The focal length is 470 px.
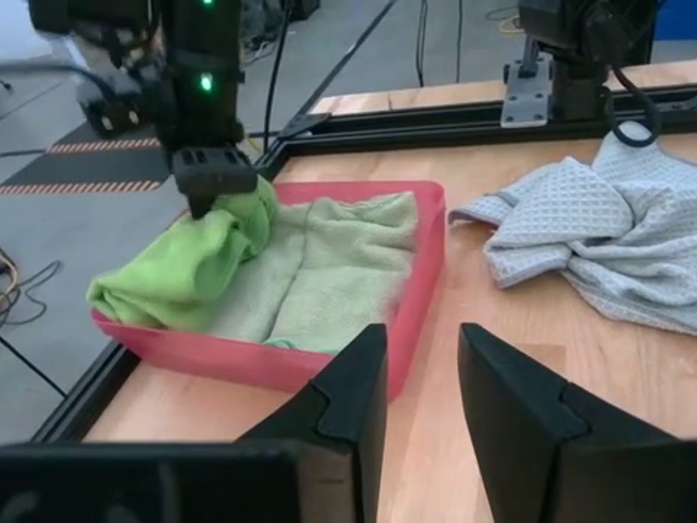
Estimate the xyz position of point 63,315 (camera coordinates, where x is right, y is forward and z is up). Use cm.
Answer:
(-118.0, 201.8, -22.6)

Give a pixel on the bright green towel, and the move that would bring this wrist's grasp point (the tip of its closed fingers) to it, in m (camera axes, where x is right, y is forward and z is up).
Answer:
(186, 269), offset (-0.139, 0.255, 0.014)

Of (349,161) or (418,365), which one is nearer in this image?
(418,365)

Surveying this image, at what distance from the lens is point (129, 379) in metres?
0.410

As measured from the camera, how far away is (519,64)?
619 millimetres

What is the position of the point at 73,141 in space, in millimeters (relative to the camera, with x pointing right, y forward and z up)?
(-2040, 3624, 891)

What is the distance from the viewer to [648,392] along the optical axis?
27.7 cm

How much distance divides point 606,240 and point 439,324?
146 mm

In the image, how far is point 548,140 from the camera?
507 millimetres

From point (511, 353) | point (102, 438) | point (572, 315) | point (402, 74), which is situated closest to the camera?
point (511, 353)

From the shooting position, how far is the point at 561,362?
12.18 inches

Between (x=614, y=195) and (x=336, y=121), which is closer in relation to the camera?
(x=614, y=195)

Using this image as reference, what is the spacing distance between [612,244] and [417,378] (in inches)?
7.14

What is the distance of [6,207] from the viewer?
9.907ft

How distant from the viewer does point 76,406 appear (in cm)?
37.8

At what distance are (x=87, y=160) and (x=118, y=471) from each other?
3702 millimetres

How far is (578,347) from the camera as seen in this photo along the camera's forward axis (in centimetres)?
31.3

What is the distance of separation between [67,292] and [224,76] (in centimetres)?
213.1
